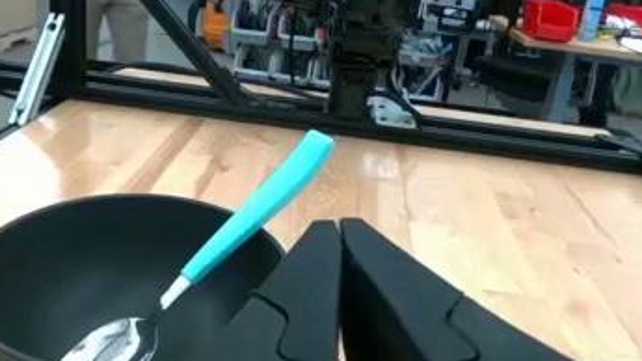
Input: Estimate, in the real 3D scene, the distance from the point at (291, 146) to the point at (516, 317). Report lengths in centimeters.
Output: About 33.5 cm
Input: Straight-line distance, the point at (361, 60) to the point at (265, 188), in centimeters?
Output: About 42.3 cm
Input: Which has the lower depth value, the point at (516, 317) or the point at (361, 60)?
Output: The point at (516, 317)
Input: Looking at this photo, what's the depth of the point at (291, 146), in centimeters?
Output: About 69.0 cm
